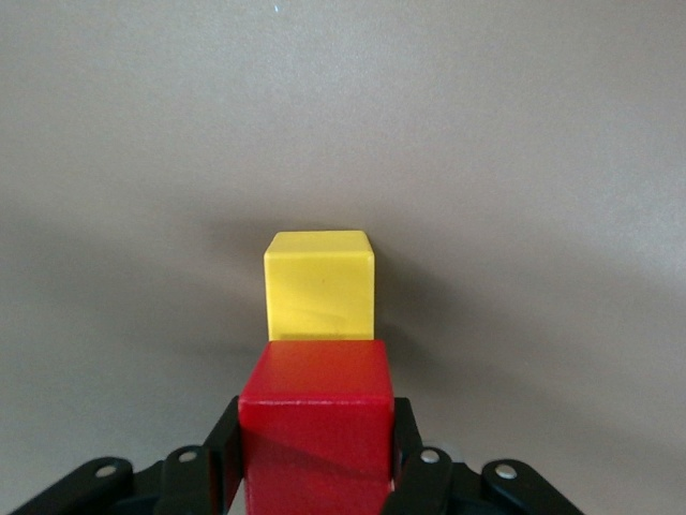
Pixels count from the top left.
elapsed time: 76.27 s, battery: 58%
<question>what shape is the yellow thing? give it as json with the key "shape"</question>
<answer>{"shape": "cube"}</answer>
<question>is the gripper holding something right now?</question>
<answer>yes, it has a block between its fingers.</answer>
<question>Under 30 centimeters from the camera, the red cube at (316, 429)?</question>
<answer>yep</answer>
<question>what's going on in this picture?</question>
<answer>a black gripper is holding a red block right by a yellow one, on a plain greyish surface.</answer>
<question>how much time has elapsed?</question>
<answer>76.27 s have elapsed.</answer>
